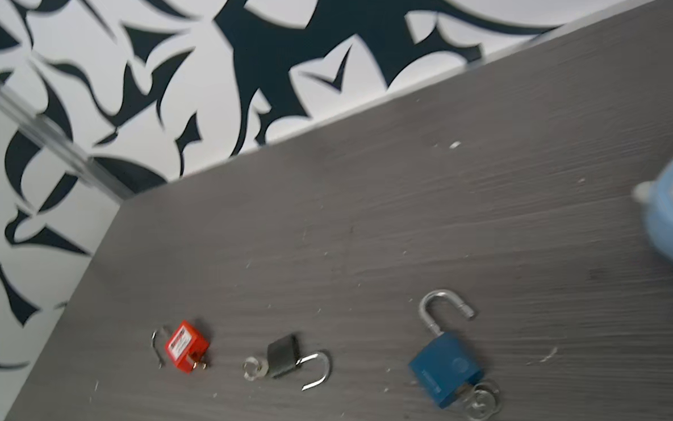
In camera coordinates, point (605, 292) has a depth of 26.7 cm.
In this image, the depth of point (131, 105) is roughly 66.9 cm.
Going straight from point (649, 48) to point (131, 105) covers 70.2 cm.
